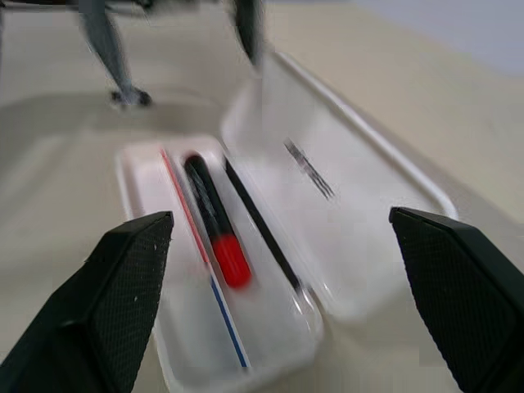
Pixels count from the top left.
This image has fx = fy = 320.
For a two-finger grasp, how wide is the red marker located at (x=230, y=257)? Tell me briefly.
Answer: The width of the red marker located at (x=230, y=257) is 0.7 inches.
Range to the red marker located at (x=230, y=257)? Tell me briefly.
Answer: The camera is separated from the red marker located at (x=230, y=257) by 8.2 inches.
